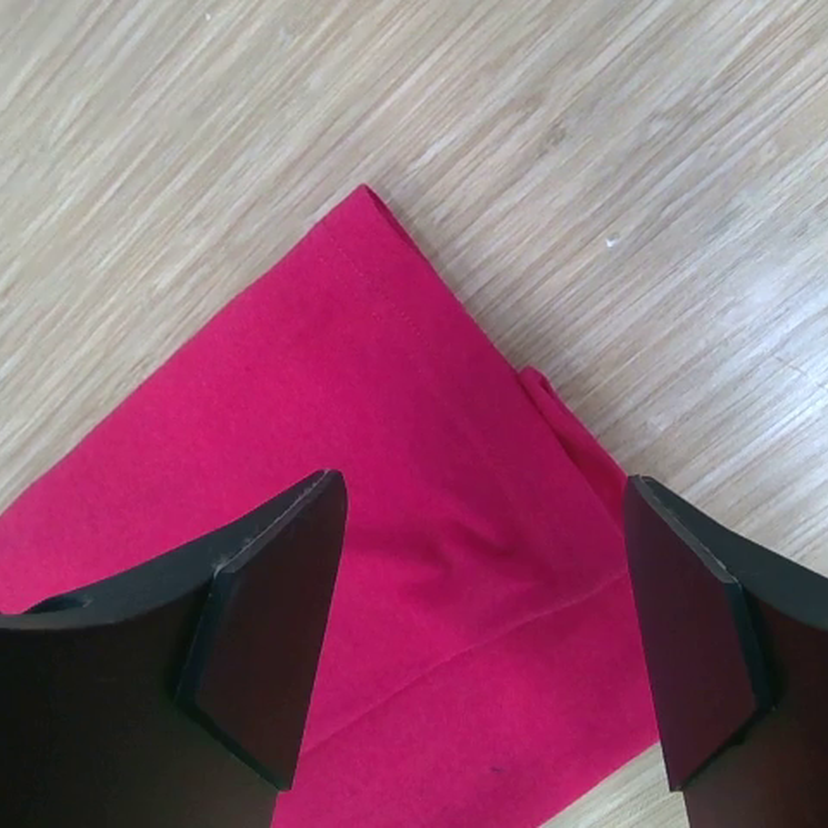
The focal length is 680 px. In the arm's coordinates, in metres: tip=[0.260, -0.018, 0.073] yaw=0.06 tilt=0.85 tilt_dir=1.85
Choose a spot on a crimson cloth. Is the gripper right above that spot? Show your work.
Crimson cloth: at (480, 694)
Where the gripper would land: (528, 462)
Gap right in the image: about -0.015 m
Gap up in the image: about -0.076 m
Image right, in the arm's axes = (cos(yaw), sin(yaw)) = (cos(0.06), sin(0.06)) = (0.998, 0.060)
Image up, in the arm's axes = (-sin(yaw), cos(yaw)) = (-0.060, 0.998)
Move = gap right * image right + gap up * image up = -0.015 * (0.998, 0.060) + (-0.076) * (-0.060, 0.998) = (-0.010, -0.077) m
New position = tip + move = (0.260, -0.018) + (-0.010, -0.077) = (0.250, -0.095) m
Distance to move = sqrt((-0.010)^2 + (-0.077)^2) = 0.078 m
Lined up (within 0.02 m)? 0.078 >= 0.02, so no
